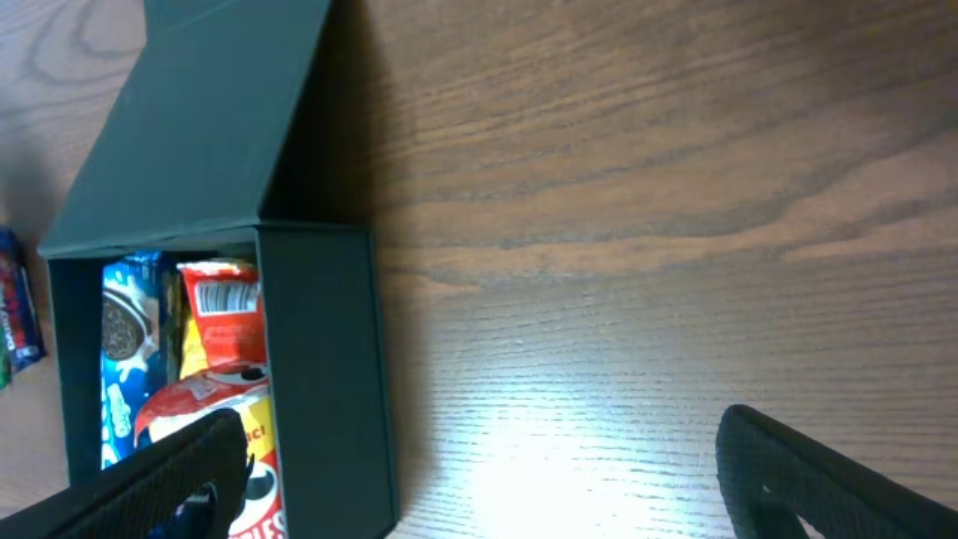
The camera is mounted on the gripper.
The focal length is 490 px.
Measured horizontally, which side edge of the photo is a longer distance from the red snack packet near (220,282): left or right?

right

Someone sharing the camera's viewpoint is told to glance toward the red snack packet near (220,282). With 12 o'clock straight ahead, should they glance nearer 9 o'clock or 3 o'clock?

9 o'clock

